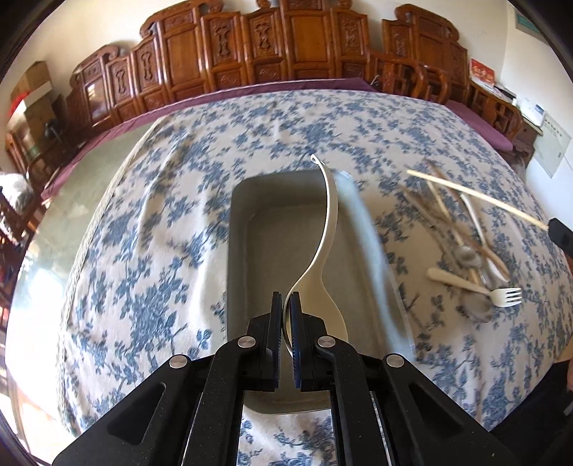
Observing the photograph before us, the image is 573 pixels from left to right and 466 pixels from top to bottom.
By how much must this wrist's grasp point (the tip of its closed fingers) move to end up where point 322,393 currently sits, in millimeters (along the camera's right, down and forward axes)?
(30, 86, 17)

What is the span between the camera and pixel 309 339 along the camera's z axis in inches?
3.26

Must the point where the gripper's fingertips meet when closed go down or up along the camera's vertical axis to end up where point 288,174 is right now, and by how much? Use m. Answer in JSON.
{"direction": "up", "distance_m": 0.108}

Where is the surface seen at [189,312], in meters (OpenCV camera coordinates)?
(-0.095, 0.067, 0.195)

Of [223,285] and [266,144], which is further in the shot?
[266,144]

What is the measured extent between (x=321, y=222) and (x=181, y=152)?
1.006 ft

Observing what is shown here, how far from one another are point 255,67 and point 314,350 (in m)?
1.31

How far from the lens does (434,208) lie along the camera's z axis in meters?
0.25

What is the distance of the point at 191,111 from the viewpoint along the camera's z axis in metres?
0.50

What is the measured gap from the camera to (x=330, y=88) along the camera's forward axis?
84.2 cm

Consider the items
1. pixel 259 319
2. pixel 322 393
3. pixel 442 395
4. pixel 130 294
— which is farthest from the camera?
pixel 130 294

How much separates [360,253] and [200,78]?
1291mm

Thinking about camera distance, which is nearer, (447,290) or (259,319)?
(259,319)

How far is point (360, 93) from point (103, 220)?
0.71 metres

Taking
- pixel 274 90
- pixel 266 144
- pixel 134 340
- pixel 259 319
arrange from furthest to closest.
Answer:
1. pixel 274 90
2. pixel 266 144
3. pixel 134 340
4. pixel 259 319

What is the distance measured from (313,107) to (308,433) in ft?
1.86

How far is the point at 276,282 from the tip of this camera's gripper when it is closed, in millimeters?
79

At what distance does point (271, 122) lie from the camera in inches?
15.86

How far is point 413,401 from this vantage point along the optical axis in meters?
0.04

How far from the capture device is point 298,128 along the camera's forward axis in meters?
0.38

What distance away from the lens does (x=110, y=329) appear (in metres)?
0.18

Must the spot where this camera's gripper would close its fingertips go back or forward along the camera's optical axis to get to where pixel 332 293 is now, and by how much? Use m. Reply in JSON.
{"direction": "forward", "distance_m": 0.069}

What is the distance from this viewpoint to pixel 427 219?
242 millimetres

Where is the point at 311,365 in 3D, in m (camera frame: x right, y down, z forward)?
(0.009, 0.044, 0.070)

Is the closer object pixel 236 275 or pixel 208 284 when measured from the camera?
pixel 236 275

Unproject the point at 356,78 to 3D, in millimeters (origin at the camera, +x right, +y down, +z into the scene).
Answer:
(396, -925, 931)

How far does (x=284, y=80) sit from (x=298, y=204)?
3.672 ft
